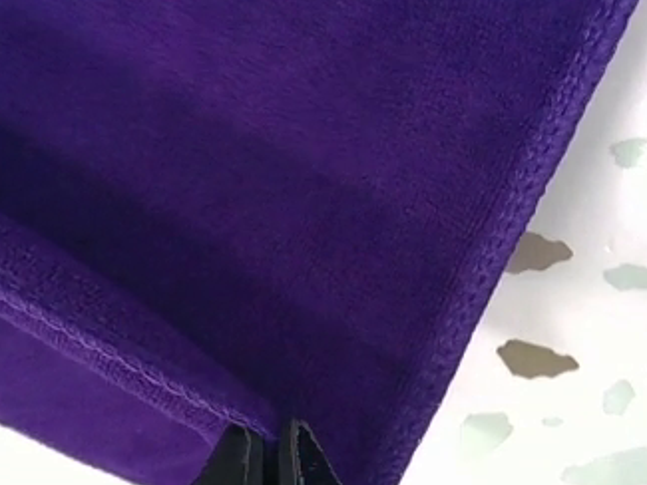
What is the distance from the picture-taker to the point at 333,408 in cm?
19.5

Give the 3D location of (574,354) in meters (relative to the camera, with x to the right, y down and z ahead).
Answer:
(0.062, 0.028, 0.194)

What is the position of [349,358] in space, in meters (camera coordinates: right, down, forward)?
(0.006, 0.029, 0.193)

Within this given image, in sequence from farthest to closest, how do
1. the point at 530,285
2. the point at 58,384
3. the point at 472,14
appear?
1. the point at 58,384
2. the point at 530,285
3. the point at 472,14

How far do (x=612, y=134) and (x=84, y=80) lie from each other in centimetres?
12.2

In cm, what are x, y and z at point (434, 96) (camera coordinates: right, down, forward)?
(2.4, -3.1, 17.5)

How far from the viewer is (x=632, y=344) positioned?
18.8 centimetres

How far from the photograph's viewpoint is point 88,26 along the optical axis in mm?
191

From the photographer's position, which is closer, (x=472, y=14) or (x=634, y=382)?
(x=472, y=14)

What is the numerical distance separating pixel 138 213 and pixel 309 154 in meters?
0.047

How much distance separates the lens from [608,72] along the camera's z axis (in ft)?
0.541

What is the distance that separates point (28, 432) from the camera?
257 millimetres

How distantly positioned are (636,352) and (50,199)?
0.150m

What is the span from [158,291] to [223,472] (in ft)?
0.322

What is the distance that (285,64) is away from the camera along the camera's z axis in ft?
0.594

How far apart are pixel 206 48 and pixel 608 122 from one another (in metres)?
0.089

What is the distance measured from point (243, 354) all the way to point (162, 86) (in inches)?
2.70

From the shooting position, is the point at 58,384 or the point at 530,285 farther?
the point at 58,384

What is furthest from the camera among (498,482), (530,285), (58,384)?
(58,384)

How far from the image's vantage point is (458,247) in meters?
0.183

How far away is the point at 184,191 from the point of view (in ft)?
0.642

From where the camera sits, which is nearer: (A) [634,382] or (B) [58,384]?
(A) [634,382]

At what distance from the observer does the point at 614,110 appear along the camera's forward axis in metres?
0.168
